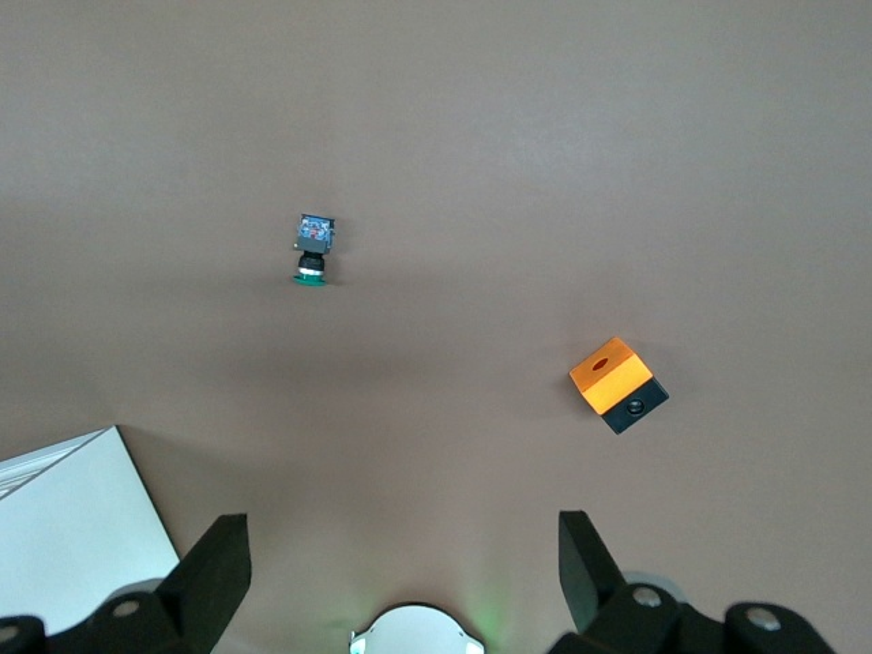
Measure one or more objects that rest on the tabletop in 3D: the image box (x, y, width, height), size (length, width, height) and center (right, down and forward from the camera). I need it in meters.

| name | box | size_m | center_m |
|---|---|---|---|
| orange and black block | [570, 337, 99, 96] | [0.073, 0.071, 0.075] | [0.202, 0.061, 0.599] |

